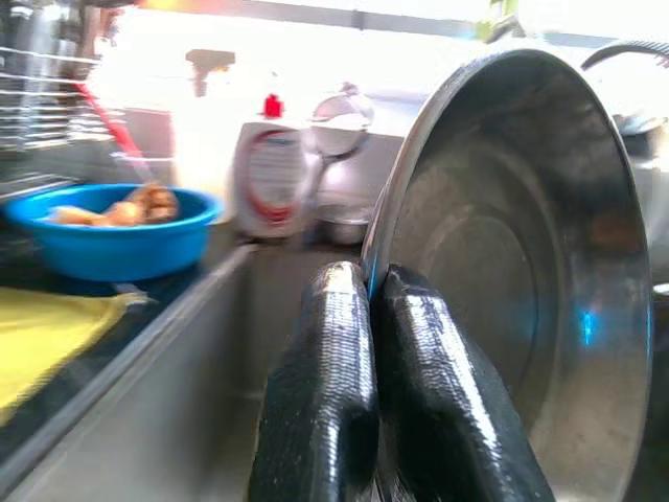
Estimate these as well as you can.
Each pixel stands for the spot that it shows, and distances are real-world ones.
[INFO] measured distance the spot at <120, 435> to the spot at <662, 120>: 630 mm
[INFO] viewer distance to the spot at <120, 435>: 247 mm
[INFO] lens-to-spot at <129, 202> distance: 402 mm
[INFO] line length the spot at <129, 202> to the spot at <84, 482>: 260 mm
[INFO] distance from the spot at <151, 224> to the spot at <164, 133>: 152 mm
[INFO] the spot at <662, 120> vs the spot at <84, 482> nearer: the spot at <84, 482>
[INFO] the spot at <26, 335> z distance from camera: 265 mm
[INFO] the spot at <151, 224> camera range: 408 mm
